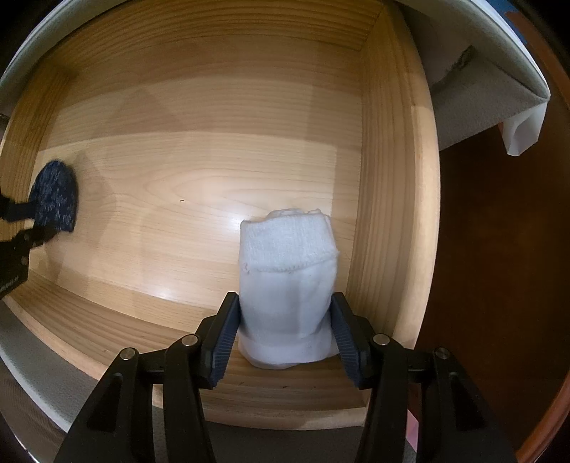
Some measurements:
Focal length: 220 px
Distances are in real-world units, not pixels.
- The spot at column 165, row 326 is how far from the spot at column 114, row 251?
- approx 0.08 metres
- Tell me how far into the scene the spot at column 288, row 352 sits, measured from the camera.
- Around 0.11 metres.
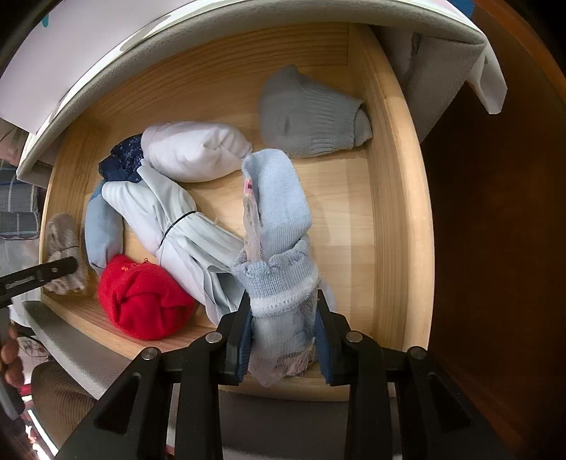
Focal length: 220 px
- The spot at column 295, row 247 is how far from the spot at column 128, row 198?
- approx 0.16 metres
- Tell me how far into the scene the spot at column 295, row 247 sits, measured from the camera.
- Around 0.10 metres.
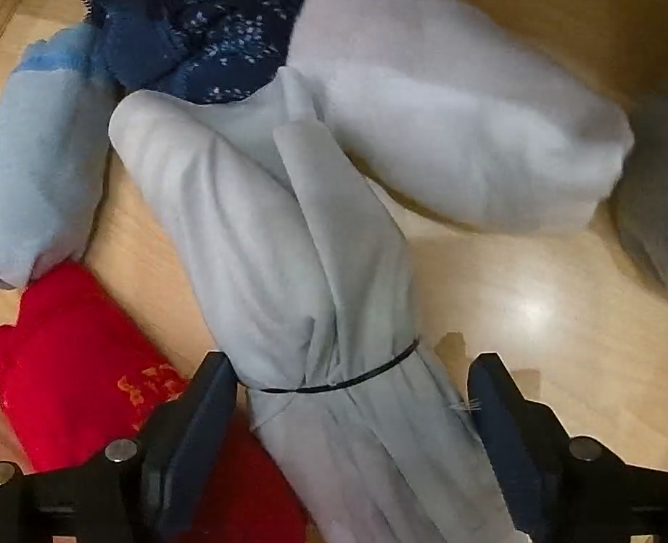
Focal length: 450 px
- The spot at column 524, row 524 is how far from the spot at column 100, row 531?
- approx 0.07 metres
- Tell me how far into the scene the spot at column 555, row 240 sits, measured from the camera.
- Around 0.11 metres.
